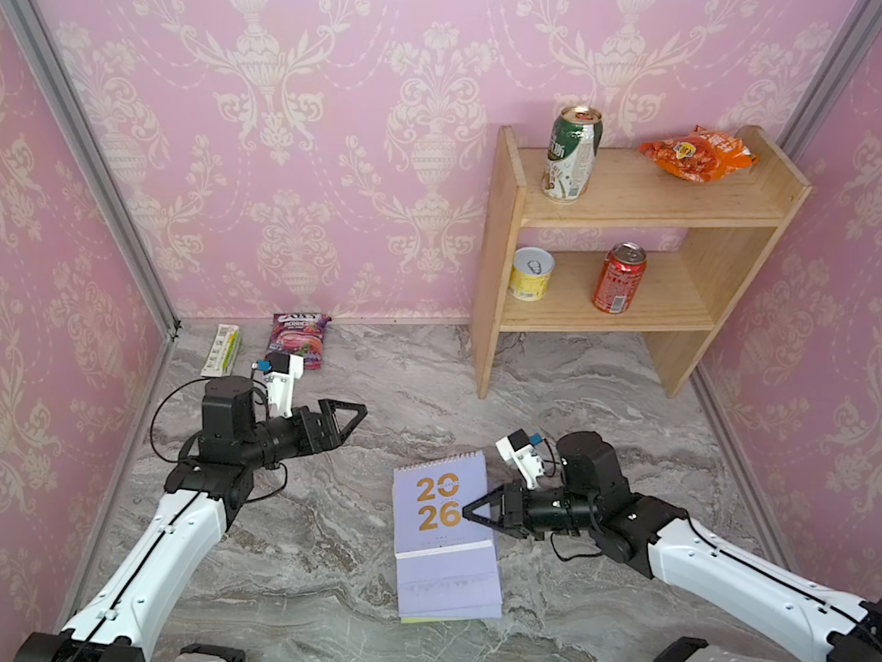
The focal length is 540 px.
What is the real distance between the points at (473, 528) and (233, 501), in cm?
33.8
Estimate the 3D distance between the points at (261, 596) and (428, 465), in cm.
33.7
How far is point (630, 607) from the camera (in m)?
0.842
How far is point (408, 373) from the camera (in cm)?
113.8
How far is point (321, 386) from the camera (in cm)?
112.0
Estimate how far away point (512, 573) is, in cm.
87.5
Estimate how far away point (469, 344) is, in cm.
119.2
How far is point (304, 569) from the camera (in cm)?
88.1
